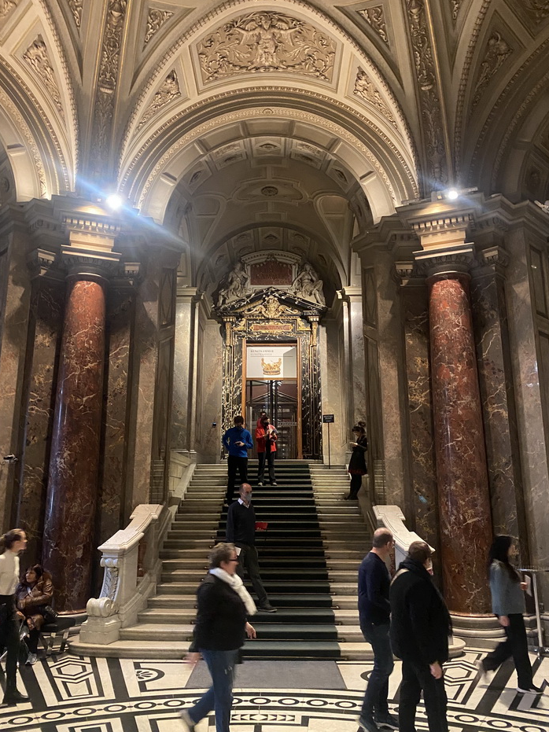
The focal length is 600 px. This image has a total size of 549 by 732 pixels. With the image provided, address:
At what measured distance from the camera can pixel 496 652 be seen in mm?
4943

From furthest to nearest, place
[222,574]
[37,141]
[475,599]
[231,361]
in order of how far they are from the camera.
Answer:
[231,361] → [37,141] → [475,599] → [222,574]

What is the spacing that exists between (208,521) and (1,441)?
133 inches

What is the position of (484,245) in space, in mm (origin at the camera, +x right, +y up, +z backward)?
(2838, 1624, -8134)

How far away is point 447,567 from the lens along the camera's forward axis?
727 centimetres

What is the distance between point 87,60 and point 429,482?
24.5ft

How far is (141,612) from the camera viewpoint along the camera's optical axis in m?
7.06

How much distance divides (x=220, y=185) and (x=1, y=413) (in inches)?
275

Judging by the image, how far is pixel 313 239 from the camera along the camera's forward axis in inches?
574

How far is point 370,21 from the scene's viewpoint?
27.8 feet

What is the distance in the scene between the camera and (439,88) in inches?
330

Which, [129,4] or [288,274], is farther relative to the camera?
[288,274]

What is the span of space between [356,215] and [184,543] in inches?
242

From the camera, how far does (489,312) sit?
26.1ft

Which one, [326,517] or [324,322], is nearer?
[326,517]

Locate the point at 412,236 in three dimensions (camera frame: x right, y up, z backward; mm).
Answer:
(1973, 1856, -8605)

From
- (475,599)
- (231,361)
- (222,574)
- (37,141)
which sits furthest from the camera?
(231,361)

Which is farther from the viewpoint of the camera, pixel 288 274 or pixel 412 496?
pixel 288 274

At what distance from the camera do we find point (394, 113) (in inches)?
349

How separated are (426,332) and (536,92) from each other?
11.7 ft

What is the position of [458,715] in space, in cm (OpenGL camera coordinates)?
(138, -261, -452)

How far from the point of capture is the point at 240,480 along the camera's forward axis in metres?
10.7

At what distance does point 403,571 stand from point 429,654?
0.45 m
